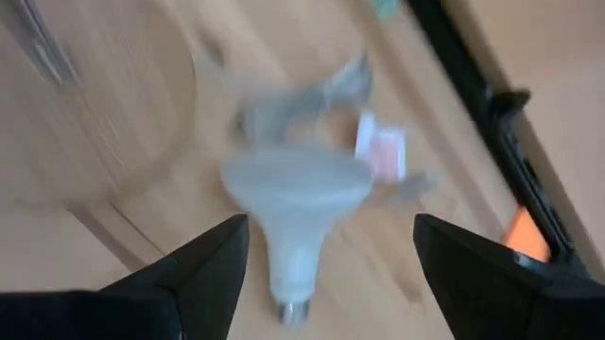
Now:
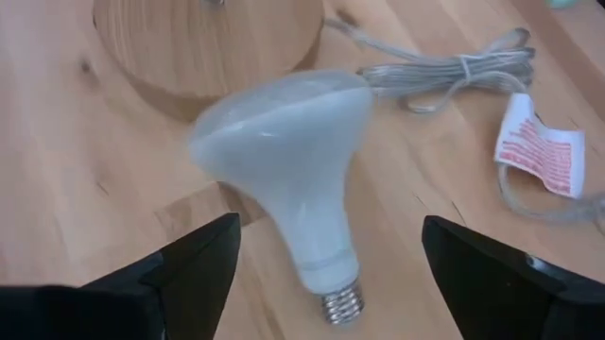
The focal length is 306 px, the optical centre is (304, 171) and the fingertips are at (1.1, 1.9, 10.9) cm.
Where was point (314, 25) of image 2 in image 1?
[189, 77]
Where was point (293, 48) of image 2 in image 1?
[177, 108]
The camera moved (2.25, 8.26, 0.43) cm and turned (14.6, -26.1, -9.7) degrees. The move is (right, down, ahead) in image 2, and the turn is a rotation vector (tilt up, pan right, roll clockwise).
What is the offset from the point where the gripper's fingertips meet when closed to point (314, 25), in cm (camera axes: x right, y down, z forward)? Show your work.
Same point in image 1: (189, 77)
Lens distortion: small
Corrected for the turn = (189, 77) rotated by (-14.6, 26.1, 9.7) degrees = (345, 156)
Shift in y = 156 - 25 = 131 px
Pixels from centre = 156 - 171 = -15 px
Depth = (focal length * move down - pixels from centre * move ahead) / shift = (306 * 8.26 - (-15) * 0.43) / 131 = (2527.56 - (-6.45)) / 131 = 2534.01 / 131 = 19.3 cm
Right of the camera = (x - centre x) * depth / focal length = (314 - 304) * 19.3 / 306 = 0.6 cm
Down from the camera = (y - centre y) * depth / focal length = (25 - 171) * 19.3 / 306 = -9.2 cm
Offset = (right, down, depth) - fingertips = (0.6, -9.2, 19.3) - (1.1, 1.9, 10.9) = (-0.5, -11.1, 8.4) cm
Would closing now pinch that exact spot? no
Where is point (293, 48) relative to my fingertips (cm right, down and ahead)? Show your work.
Same point in image 1: (177, 108)
Lens distortion: small
Corrected for the turn = (177, 108) rotated by (-14.6, 26.1, 9.7) degrees = (329, 182)
Shift in y = 182 - 48 = 134 px
Pixels from centre = 182 - 171 = 11 px
Depth = (focal length * move down - pixels from centre * move ahead) / shift = (306 * 8.26 - 11 * 0.43) / 134 = (2527.56 - 4.73) / 134 = 2522.83 / 134 = 18.8 cm
Right of the camera = (x - centre x) * depth / focal length = (293 - 304) * 18.8 / 306 = -0.7 cm
Down from the camera = (y - centre y) * depth / focal length = (48 - 171) * 18.8 / 306 = -7.6 cm
Offset = (right, down, depth) - fingertips = (-0.7, -7.6, 18.8) - (1.1, 1.9, 10.9) = (-1.8, -9.5, 7.9) cm
Would closing now pinch that exact spot? no
